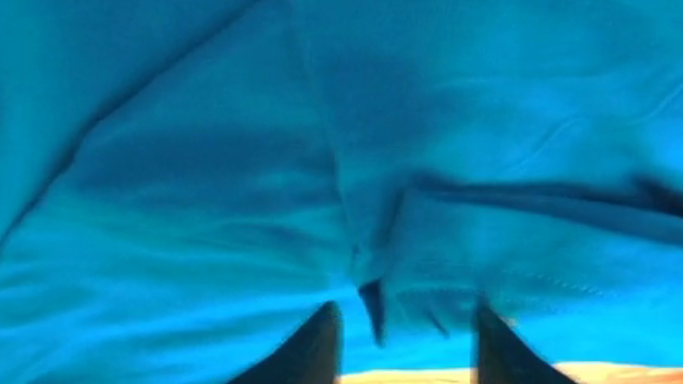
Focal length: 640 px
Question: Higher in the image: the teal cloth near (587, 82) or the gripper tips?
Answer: the teal cloth near (587, 82)

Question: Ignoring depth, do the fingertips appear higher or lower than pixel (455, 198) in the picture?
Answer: lower

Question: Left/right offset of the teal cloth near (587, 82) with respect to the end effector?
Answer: 3 cm right

